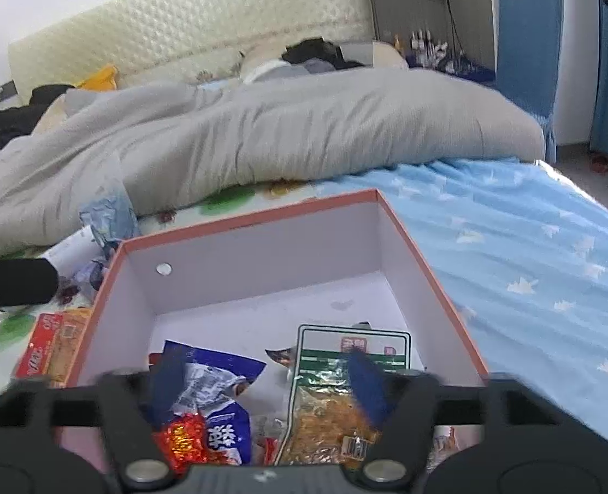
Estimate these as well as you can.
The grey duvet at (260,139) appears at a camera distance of 71.2cm.
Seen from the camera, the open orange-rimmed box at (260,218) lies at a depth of 44.9cm.
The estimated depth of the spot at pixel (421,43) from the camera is 180.1cm.
